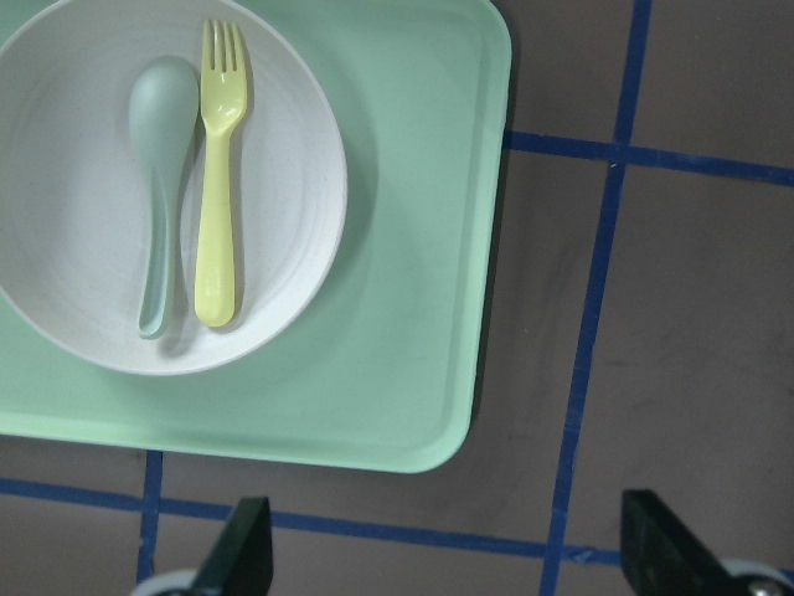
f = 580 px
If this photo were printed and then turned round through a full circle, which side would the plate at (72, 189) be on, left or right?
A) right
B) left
B
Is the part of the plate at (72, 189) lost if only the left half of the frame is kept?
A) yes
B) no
B
